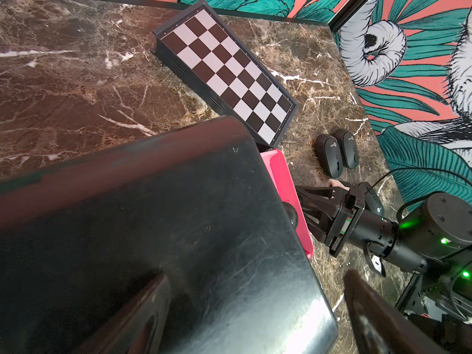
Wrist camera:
Expressed in the hand's own frame, the displacement to the chessboard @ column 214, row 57 is 68 millimeters to the left, 98 millimeters up and 310 millimeters forward.
The separation between the fingertips and the black mouse @ column 328, row 151 measures 375 millimeters.
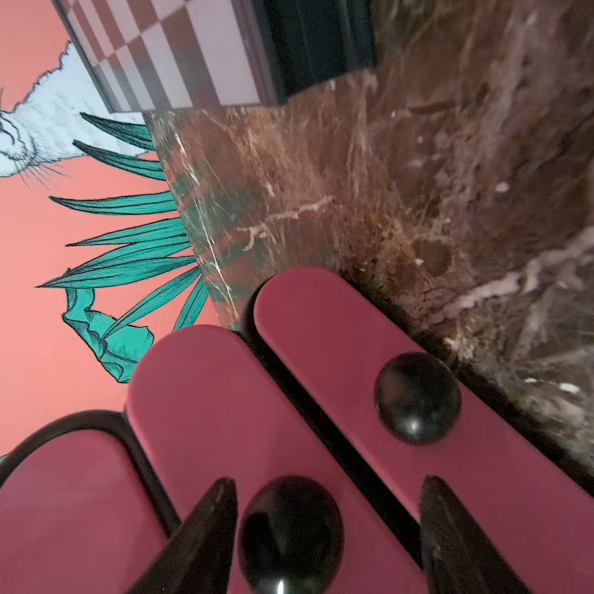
Expressed in the hand's own frame, the displacement to the small black round knob @ column 415, row 393 is 30 millimeters to the right, 8 millimeters up and 28 millimeters forward.
